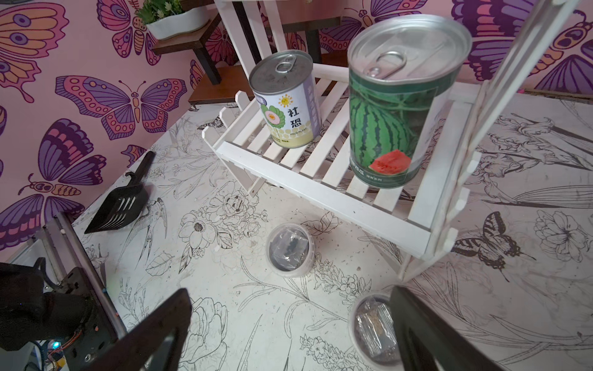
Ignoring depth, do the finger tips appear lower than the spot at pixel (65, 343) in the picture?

no

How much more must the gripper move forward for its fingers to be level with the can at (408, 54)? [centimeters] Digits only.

10.0

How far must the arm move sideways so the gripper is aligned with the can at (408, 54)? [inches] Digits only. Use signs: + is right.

+3.1

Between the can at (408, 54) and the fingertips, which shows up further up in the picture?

the can at (408, 54)

